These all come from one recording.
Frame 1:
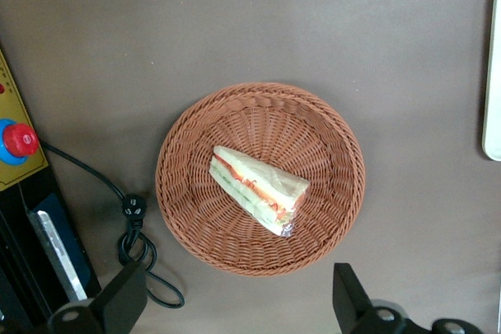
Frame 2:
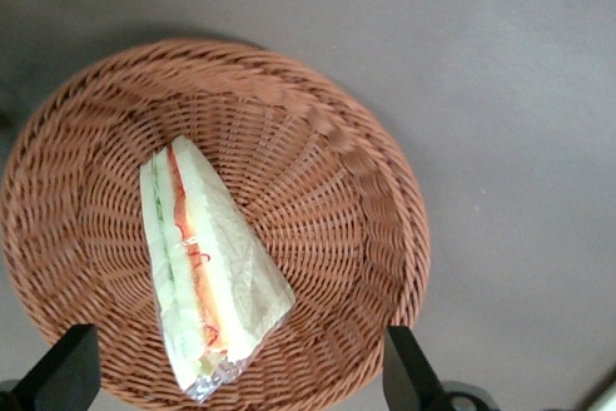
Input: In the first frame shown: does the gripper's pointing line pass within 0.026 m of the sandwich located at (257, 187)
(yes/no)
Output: yes
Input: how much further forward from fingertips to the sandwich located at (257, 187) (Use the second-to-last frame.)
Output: 0.239 m or so.
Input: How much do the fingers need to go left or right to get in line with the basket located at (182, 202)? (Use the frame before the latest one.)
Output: My estimate is 0.111 m to the left.
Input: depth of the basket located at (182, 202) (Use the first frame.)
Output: Around 0.480 m.
